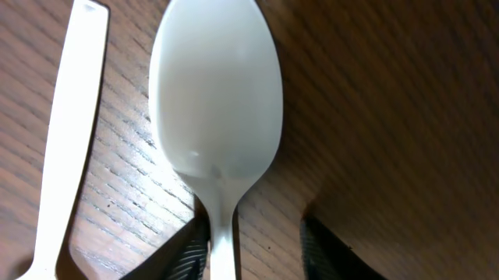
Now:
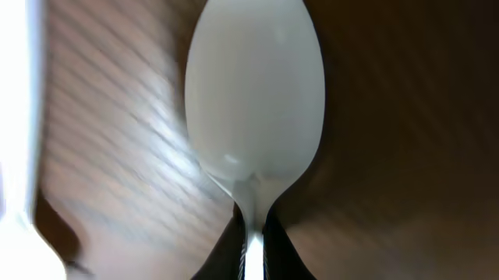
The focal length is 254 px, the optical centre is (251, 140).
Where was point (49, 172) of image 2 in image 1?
[76, 228]
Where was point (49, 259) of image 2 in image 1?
out of view
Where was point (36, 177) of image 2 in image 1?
[63, 232]
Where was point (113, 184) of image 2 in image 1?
[133, 239]
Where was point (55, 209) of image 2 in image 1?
[75, 260]
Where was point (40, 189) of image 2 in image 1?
[64, 242]
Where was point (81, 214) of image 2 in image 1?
[99, 264]
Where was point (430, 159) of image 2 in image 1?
[408, 219]
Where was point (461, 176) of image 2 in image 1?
[434, 232]
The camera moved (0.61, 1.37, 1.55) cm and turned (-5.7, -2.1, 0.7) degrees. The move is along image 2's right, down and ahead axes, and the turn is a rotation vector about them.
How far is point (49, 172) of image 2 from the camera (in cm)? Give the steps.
Same point in image 1: (76, 228)
Lens distortion: small
With the camera's turn undone = (76, 228) rotated by (5.7, 2.1, -0.7) degrees = (95, 201)
Shift in x = 95 - 49 = 46 px
Pixels from centre = 95 - 251 = -156 px
Depth = (focal length × move right - pixels from centre × move ahead) / shift = (254 × 0.61 - (-156) × 1.55) / 46 = (154.94 - (-241.8)) / 46 = 396.74 / 46 = 8.6 cm
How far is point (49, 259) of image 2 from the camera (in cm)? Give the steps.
Same point in image 1: out of view, so can't triangulate
Estimated depth ≈ 10.0 cm
